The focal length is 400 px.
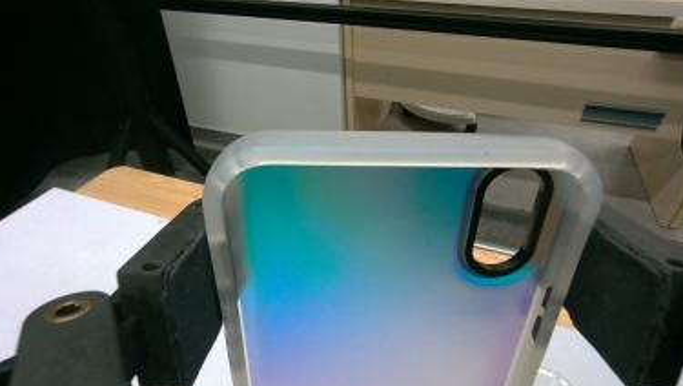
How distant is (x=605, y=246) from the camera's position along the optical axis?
7.2 centimetres

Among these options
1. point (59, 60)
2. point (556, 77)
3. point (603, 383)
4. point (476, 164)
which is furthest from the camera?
point (59, 60)

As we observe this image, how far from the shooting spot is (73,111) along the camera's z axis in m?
1.404

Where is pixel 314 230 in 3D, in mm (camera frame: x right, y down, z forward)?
(-5, 7, 73)

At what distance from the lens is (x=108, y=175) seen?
633mm

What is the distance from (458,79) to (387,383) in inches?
53.51

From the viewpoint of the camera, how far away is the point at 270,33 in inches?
57.20

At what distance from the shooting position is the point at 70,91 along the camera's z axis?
53.85 inches

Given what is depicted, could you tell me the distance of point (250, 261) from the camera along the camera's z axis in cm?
7.6

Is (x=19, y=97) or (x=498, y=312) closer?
(x=498, y=312)

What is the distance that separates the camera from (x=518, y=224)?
139.3 cm

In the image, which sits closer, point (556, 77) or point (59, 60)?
point (556, 77)

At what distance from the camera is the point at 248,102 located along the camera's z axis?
1690 mm

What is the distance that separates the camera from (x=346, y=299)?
0.082 m

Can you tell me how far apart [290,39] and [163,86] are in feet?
1.650

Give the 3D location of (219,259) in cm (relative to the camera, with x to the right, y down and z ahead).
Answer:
(-2.2, 1.2, 7.4)

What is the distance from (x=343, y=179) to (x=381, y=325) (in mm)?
36

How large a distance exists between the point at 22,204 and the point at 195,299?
1.665 meters

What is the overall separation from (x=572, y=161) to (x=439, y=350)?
49 mm

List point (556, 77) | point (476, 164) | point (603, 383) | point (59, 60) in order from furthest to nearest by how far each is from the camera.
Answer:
point (59, 60), point (556, 77), point (603, 383), point (476, 164)

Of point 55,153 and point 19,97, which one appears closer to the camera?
point 19,97

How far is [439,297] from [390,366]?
22 mm

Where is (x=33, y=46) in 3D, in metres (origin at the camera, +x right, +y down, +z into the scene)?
(-0.946, -0.452, 1.238)
